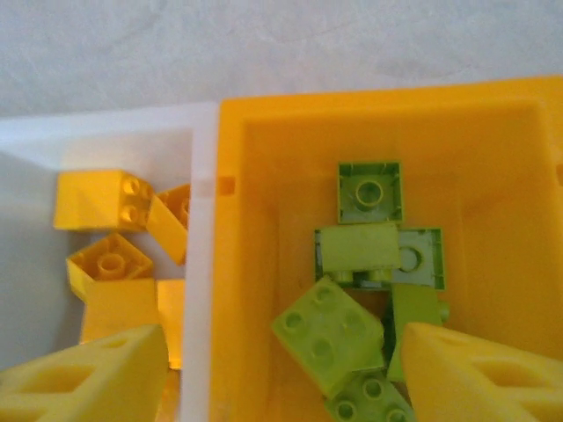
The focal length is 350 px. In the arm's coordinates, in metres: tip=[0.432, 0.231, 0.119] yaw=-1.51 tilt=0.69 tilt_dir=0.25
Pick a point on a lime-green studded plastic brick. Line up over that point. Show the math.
Lime-green studded plastic brick: pixel (327, 331)
Spot straight below the gripper: (302, 323)
Error right in the image ~ 0.011 m
Error up in the image ~ -0.004 m
Image right, in the arm's axes = (cos(yaw), sin(yaw)) = (cos(-1.51), sin(-1.51)) = (0.061, -0.998)
Image up, in the arm's axes = (-sin(yaw), cos(yaw)) = (0.998, 0.061)
Move = error right * image right + error up * image up = 0.011 * (0.061, -0.998) + (-0.004) * (0.998, 0.061) = (-0.003, -0.011) m
Target = tip + move = (0.432, 0.231) + (-0.003, -0.011) = (0.429, 0.220) m
Length of the move = sqrt((-0.003)**2 + (-0.011)**2) = 0.011 m
Lined up before the move (within 0.02 m)? 0.011 < 0.02, so yes
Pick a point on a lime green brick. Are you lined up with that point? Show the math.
Lime green brick: pixel (368, 399)
Spot straight below the gripper: (302, 323)
Error right in the image ~ 0.027 m
Error up in the image ~ -0.036 m
Image right, in the arm's axes = (cos(yaw), sin(yaw)) = (cos(-1.51), sin(-1.51)) = (0.061, -0.998)
Image up, in the arm's axes = (-sin(yaw), cos(yaw)) = (0.998, 0.061)
Move = error right * image right + error up * image up = 0.027 * (0.061, -0.998) + (-0.036) * (0.998, 0.061) = (-0.034, -0.029) m
Target = tip + move = (0.432, 0.231) + (-0.034, -0.029) = (0.398, 0.202) m
Length of the move = sqrt((-0.034)**2 + (-0.029)**2) = 0.045 m
Lined up (within 0.02 m)? 0.045 >= 0.02, so no
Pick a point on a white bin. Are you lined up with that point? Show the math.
White bin: pixel (164, 144)
Spot straight below the gripper: (302, 323)
Error right in the image ~ -0.056 m
Error up in the image ~ 0.076 m
Image right, in the arm's axes = (cos(yaw), sin(yaw)) = (cos(-1.51), sin(-1.51)) = (0.061, -0.998)
Image up, in the arm's axes = (-sin(yaw), cos(yaw)) = (0.998, 0.061)
Move = error right * image right + error up * image up = -0.056 * (0.061, -0.998) + 0.076 * (0.998, 0.061) = (0.072, 0.061) m
Target = tip + move = (0.432, 0.231) + (0.072, 0.061) = (0.504, 0.292) m
Length of the move = sqrt(0.072**2 + 0.061**2) = 0.094 m
Lined up (within 0.02 m)? 0.094 >= 0.02, so no
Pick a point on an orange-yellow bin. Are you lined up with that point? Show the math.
Orange-yellow bin: pixel (478, 147)
Spot straight below the gripper: (302, 323)
Error right in the image ~ 0.073 m
Error up in the image ~ 0.068 m
Image right, in the arm's axes = (cos(yaw), sin(yaw)) = (cos(-1.51), sin(-1.51)) = (0.061, -0.998)
Image up, in the arm's axes = (-sin(yaw), cos(yaw)) = (0.998, 0.061)
Move = error right * image right + error up * image up = 0.073 * (0.061, -0.998) + 0.068 * (0.998, 0.061) = (0.072, -0.069) m
Target = tip + move = (0.432, 0.231) + (0.072, -0.069) = (0.504, 0.162) m
Length of the move = sqrt(0.072**2 + (-0.069)**2) = 0.100 m
Lined up (within 0.02 m)? 0.100 >= 0.02, so no
